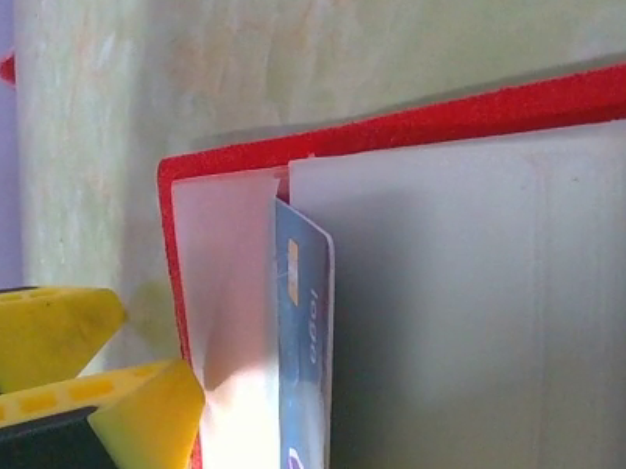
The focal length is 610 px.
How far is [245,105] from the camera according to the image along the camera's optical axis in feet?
0.496

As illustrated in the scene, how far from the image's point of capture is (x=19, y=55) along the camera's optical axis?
1.574ft

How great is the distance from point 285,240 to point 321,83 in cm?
3.2

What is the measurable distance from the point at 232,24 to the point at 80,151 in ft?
0.602

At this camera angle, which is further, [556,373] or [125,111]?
[125,111]

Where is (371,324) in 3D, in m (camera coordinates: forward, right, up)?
(0.101, 0.010, -0.015)

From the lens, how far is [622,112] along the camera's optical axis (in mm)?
68

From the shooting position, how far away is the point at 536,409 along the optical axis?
0.242ft

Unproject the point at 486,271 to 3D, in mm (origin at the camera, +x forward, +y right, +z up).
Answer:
(80, 23, -5)

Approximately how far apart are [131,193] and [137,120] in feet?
0.093

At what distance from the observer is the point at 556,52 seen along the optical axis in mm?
78

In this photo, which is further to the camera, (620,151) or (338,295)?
(338,295)

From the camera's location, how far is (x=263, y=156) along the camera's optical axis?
0.140 m

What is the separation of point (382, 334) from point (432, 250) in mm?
18

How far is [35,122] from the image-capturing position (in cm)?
42.8

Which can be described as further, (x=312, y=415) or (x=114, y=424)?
(x=114, y=424)

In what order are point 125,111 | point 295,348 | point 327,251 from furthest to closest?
point 125,111
point 295,348
point 327,251

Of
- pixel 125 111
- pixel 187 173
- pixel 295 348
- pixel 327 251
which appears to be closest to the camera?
pixel 327 251

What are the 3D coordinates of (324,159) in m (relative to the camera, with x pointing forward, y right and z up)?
(0.111, 0.002, 0.013)

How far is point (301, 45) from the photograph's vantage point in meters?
0.129

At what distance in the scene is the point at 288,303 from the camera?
11.7 cm

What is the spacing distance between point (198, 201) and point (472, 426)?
0.344 ft
